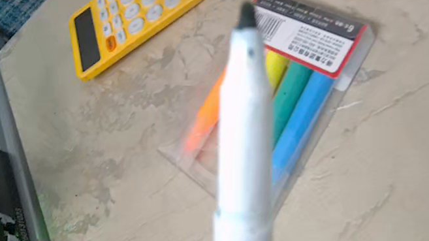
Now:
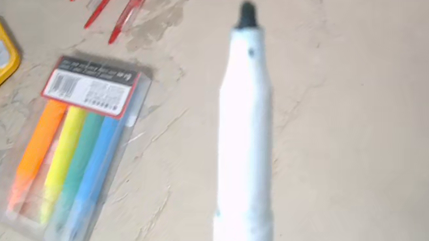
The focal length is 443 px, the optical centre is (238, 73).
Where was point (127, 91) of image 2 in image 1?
[348, 45]
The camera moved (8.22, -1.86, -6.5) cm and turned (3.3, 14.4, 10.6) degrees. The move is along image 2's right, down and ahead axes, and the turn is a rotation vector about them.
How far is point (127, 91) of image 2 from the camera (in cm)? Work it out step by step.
Same point in image 1: (348, 45)
Lens distortion: small
Without the rotation = (348, 45) rotated by (-3.3, -14.4, -10.6) degrees = (230, 62)
Parallax in x = 230 - 127 = 103 px
Pixels from centre = 230 - 238 = -8 px
Depth = (focal length * move right - pixels from centre * move ahead) / parallax = (443 * 8.22 - (-8) * (-6.5)) / 103 = (3641.46 - 52) / 103 = 3589.46 / 103 = 34.8 cm
